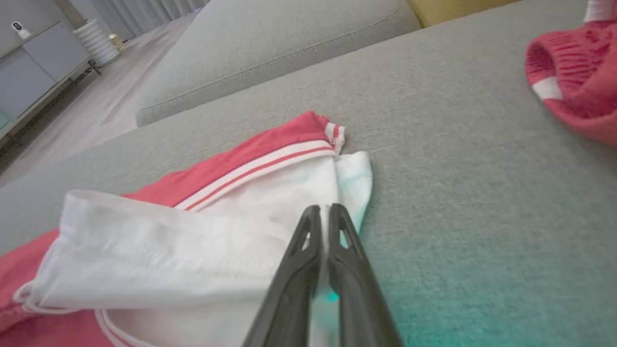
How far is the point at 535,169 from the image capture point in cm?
12.1

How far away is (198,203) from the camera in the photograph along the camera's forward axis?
152 millimetres

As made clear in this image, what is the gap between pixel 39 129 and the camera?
214.9cm

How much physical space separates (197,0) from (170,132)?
11.835 feet

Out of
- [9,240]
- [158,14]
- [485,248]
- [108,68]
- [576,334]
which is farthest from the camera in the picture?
[158,14]

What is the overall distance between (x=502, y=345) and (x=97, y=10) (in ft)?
14.617

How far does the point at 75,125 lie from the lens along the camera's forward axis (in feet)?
6.104

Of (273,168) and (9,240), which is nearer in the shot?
(273,168)

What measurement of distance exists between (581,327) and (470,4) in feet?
1.376

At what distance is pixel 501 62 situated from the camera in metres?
0.184

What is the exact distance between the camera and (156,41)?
110.20 inches

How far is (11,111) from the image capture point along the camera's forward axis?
191.9cm

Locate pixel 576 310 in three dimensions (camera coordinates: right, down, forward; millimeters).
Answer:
(90, 46, 84)

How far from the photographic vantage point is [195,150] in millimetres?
241

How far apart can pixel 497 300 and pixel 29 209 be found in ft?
1.367

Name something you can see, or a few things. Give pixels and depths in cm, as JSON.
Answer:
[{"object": "pale cabinet", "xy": [9, 78], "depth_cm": 195.5}]

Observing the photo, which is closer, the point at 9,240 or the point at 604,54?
the point at 604,54

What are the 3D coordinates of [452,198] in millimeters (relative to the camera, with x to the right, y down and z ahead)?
(67, 12, 126)
